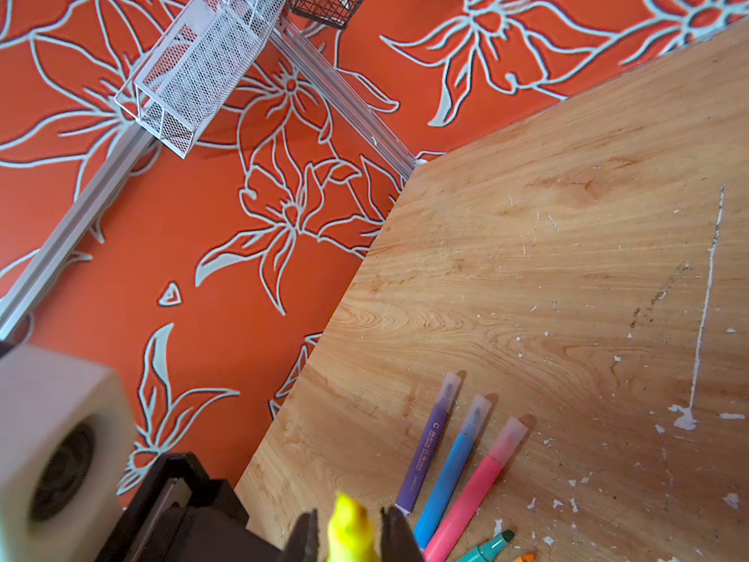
Q1. Which vertical line of a 3x3 composition grid lies closer to the translucent pen cap near [513, 434]: left or right? Answer in JSON.
A1. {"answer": "right"}

Q2. If the robot collected items in top-down order as shown in the photo, which of the translucent pen cap near [513, 434] or the pink pen near [444, 538] would be collected later? Answer in JSON.
A2. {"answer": "the pink pen"}

